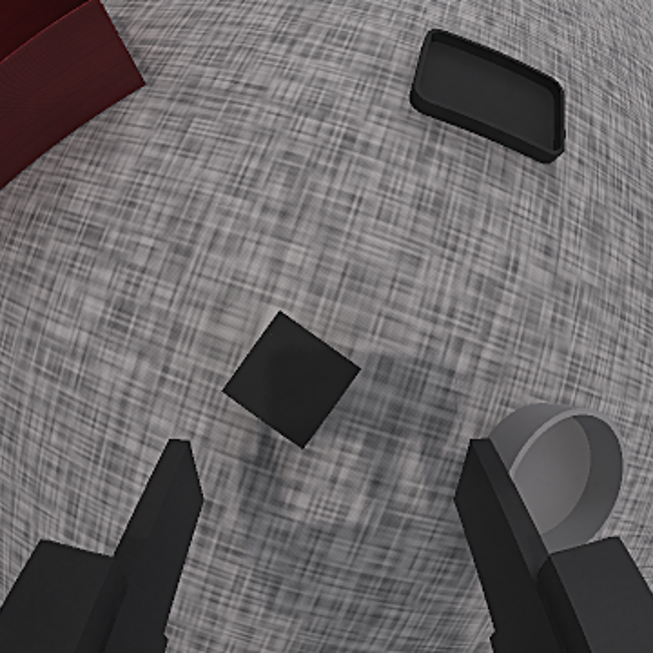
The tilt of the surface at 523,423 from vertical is 1 degree.
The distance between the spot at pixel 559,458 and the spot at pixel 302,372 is 14 centimeters.
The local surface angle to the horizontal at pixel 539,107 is 0 degrees.
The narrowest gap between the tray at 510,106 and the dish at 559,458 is 13 centimeters.
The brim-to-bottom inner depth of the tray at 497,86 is 1 centimeter.
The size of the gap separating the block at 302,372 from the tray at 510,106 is 13 centimeters.
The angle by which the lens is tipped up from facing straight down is 5 degrees.
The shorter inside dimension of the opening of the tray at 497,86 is 6 centimeters.
